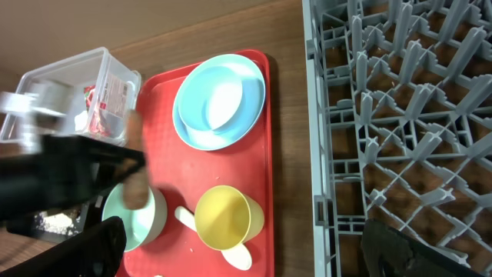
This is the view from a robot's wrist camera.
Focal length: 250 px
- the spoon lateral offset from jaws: left: 0.6 cm
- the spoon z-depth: 34.9 cm
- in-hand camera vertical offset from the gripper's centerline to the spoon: down: 23.1 cm
